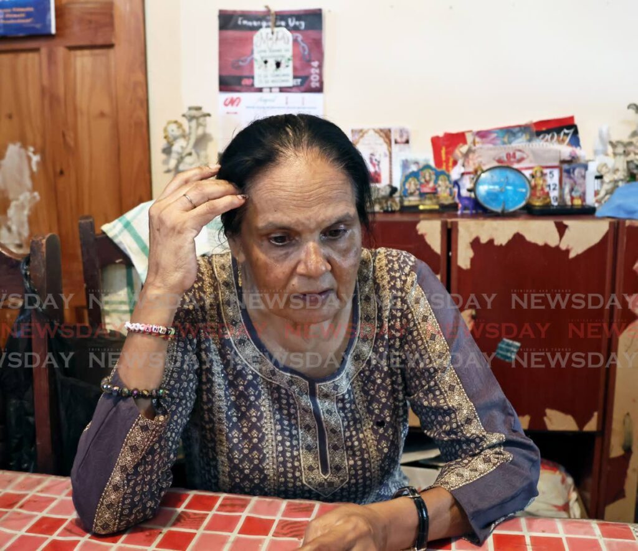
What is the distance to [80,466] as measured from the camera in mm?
1033

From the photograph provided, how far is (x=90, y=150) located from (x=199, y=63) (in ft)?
1.90

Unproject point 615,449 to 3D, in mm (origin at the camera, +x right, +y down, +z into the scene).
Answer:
(1009, 592, 2018)

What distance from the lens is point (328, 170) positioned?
3.67ft

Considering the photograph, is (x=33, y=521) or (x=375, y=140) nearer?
(x=33, y=521)

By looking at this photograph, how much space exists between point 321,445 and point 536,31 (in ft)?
5.98

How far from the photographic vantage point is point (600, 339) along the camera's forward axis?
1.96 meters

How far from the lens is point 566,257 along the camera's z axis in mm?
1920

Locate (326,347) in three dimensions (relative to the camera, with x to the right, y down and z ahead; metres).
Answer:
(0.02, 0.15, 1.25)

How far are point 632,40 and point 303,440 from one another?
1977 mm

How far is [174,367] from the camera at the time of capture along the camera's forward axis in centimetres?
113

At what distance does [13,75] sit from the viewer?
2461mm

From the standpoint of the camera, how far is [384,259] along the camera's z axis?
1329mm

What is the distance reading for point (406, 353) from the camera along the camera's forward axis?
48.7 inches

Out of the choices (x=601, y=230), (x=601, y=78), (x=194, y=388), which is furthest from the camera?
(x=601, y=78)

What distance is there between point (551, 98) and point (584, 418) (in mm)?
1190

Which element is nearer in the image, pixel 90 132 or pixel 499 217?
pixel 499 217

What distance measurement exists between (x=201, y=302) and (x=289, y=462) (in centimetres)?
37

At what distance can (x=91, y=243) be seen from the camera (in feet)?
6.06

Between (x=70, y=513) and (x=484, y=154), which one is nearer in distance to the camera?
(x=70, y=513)

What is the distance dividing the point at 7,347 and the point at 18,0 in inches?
65.9

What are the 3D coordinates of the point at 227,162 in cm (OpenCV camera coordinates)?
(-18, -22, 118)

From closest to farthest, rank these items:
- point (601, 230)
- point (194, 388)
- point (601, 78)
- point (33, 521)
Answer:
1. point (33, 521)
2. point (194, 388)
3. point (601, 230)
4. point (601, 78)
